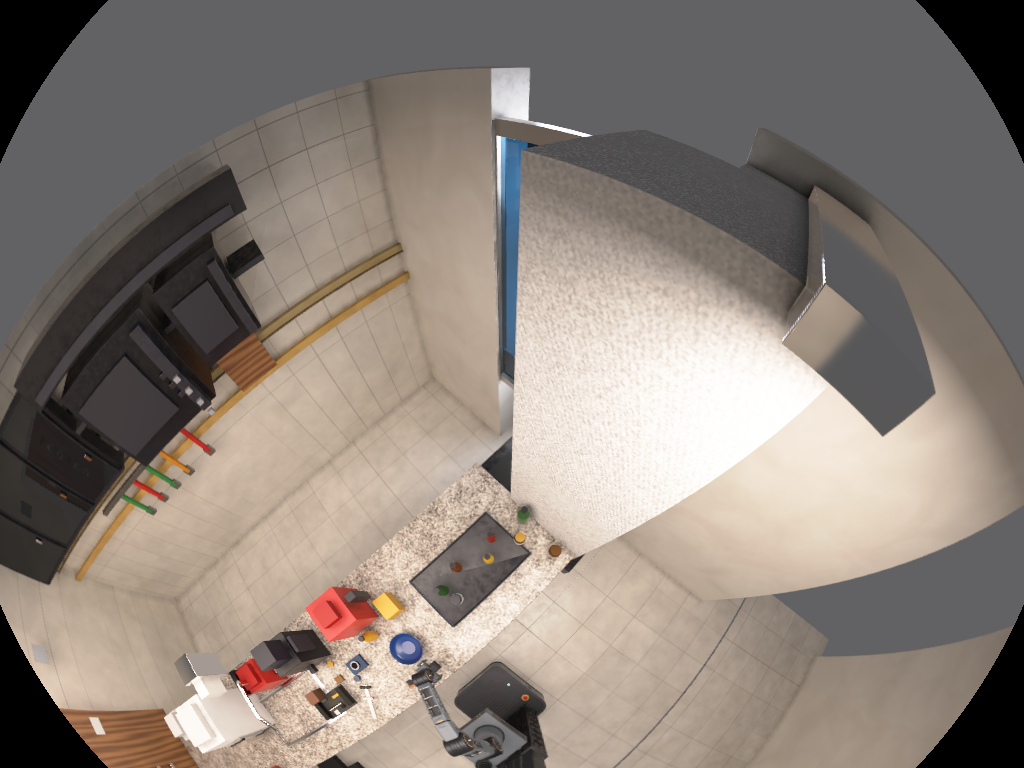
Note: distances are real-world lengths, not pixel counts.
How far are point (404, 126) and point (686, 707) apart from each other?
4336 millimetres

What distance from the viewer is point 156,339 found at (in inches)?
31.96

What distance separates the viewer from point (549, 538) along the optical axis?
1664 mm

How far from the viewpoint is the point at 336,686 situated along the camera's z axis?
1.100 metres

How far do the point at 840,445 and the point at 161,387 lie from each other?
262.9cm

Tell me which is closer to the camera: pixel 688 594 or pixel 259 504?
pixel 688 594

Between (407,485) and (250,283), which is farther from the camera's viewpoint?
(407,485)

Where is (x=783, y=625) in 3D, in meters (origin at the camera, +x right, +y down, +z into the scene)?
(2.531, 2.251, 1.806)

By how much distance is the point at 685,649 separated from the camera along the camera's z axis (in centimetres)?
186.3

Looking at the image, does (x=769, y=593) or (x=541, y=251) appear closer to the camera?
(x=541, y=251)

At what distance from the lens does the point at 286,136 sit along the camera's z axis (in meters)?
1.067

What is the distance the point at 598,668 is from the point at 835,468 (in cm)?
221.9

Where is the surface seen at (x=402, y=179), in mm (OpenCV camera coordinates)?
(-604, -1128, 1550)

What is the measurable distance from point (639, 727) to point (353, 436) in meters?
3.602

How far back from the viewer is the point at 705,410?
1.489ft

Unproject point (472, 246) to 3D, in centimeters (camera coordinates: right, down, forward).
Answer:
(-19.1, -66.5, 152.6)

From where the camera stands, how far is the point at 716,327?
0.362 m

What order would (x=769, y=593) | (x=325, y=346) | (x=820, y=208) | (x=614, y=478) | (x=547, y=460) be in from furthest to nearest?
(x=325, y=346), (x=769, y=593), (x=547, y=460), (x=614, y=478), (x=820, y=208)

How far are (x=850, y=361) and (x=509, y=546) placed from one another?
5.619ft

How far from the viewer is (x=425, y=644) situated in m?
1.312

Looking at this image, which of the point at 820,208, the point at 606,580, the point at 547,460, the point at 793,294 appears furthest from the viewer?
the point at 606,580

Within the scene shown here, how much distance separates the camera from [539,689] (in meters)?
1.763

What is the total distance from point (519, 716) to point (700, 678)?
1.553 meters
